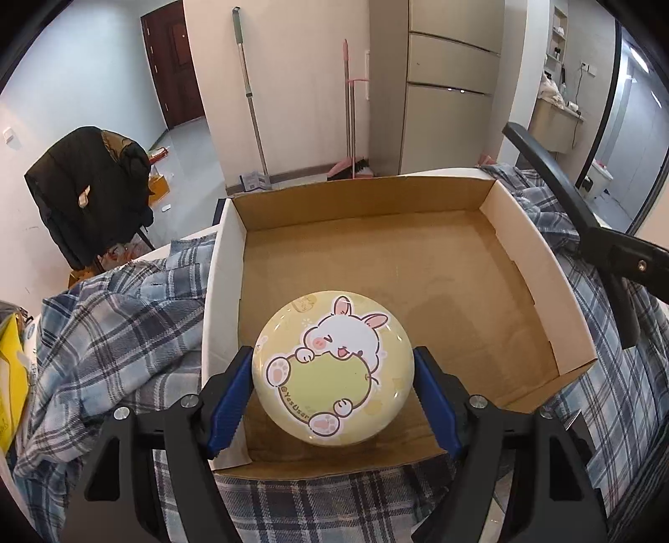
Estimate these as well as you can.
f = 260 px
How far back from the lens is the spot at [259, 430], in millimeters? 127 millimetres
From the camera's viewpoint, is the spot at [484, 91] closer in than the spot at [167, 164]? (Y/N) Y
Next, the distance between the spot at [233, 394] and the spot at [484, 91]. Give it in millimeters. 1463 millimetres
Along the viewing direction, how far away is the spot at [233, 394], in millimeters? 82 millimetres
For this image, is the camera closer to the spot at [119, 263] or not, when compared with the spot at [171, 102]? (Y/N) Y
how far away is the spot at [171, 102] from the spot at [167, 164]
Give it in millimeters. 1703 millimetres
